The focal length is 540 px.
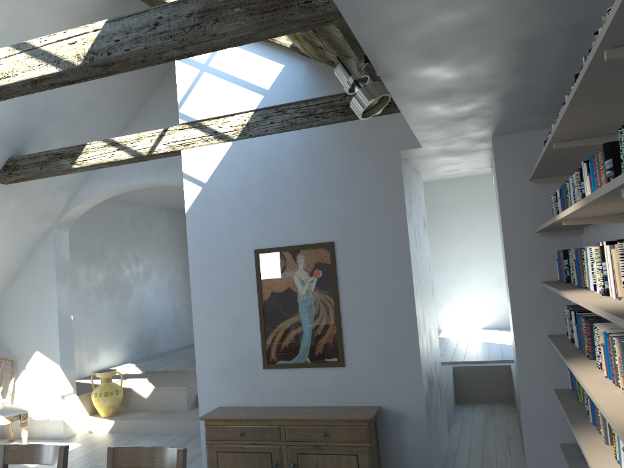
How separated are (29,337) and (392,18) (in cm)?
686

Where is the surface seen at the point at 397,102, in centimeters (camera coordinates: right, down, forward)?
(49, -76, 312)

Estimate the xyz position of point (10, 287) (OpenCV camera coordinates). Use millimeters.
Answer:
(-4060, 718, 7281)

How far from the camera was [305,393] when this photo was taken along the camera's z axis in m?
4.59

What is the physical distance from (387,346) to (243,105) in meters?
2.47

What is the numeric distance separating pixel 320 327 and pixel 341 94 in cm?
200

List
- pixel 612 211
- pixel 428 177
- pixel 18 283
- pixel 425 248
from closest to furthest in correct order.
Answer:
pixel 612 211
pixel 425 248
pixel 18 283
pixel 428 177

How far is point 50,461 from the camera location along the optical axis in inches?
118

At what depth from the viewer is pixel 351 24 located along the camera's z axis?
2.07 metres

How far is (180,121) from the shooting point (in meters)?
5.09

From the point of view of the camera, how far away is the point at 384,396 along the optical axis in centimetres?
439

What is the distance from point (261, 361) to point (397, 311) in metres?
1.29

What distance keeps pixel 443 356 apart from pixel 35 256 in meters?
5.72

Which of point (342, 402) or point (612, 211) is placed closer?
point (612, 211)

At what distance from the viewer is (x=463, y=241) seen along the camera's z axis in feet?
34.3

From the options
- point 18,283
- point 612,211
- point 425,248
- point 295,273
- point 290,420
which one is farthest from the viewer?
point 18,283

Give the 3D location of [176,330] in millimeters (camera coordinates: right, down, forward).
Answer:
(-2855, 2034, 11378)

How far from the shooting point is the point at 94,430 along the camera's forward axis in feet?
23.2

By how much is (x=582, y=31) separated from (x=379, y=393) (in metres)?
3.06

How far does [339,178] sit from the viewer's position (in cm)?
458

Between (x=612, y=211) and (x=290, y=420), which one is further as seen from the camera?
(x=290, y=420)

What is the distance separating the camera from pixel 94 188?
6.92 meters

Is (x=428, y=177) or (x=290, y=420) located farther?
(x=428, y=177)
